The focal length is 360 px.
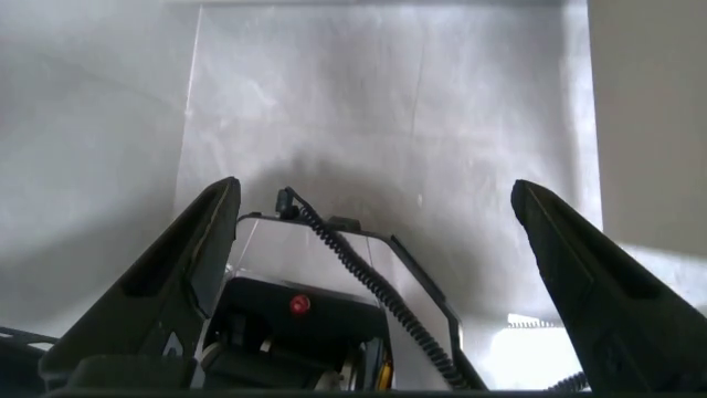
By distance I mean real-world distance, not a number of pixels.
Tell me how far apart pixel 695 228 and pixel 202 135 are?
0.85m

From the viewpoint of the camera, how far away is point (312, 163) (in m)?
0.77

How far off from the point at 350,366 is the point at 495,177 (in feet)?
1.36

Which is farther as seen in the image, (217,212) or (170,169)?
(170,169)

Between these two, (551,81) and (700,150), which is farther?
(551,81)

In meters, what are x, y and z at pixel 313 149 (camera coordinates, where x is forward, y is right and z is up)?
(0.766, -0.081, 0.102)

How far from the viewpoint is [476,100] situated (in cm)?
67.8

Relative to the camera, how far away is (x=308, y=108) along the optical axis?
772 mm

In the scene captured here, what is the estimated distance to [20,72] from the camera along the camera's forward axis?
54.6 cm

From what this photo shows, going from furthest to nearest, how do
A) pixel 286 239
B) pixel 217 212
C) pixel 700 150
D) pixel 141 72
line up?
pixel 141 72 > pixel 286 239 > pixel 700 150 > pixel 217 212

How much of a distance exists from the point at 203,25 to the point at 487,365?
0.94m

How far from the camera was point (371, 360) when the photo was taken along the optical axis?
489 mm

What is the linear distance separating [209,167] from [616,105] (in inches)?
29.86

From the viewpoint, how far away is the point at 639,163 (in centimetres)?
35.6

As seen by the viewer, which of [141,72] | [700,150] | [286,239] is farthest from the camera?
[141,72]

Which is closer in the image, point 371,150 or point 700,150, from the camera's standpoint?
point 700,150

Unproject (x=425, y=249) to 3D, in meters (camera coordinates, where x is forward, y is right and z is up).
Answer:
(0.698, 0.143, -0.099)

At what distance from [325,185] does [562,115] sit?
0.46 meters

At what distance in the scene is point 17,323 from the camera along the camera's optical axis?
58.8 centimetres

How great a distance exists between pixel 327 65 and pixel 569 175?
1.679 ft

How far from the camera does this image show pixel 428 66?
0.70 metres

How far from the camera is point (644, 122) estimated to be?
0.34m

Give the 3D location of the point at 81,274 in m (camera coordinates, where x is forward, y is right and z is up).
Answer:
(0.676, -0.508, -0.145)
